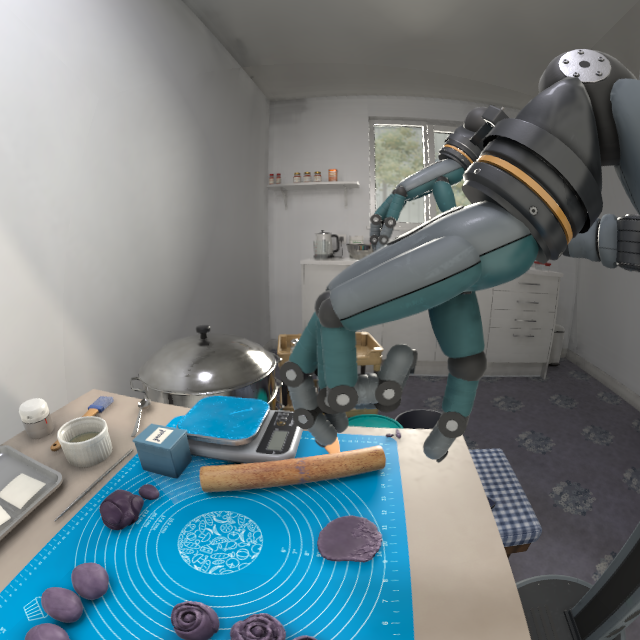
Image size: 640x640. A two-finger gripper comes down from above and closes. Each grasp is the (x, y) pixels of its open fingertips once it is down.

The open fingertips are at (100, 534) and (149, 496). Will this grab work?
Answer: Yes

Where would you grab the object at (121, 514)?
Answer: [[107, 537], [133, 492]]

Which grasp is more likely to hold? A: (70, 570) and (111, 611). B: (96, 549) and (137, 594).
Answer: A

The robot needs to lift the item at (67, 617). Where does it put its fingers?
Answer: [[67, 582], [97, 614]]

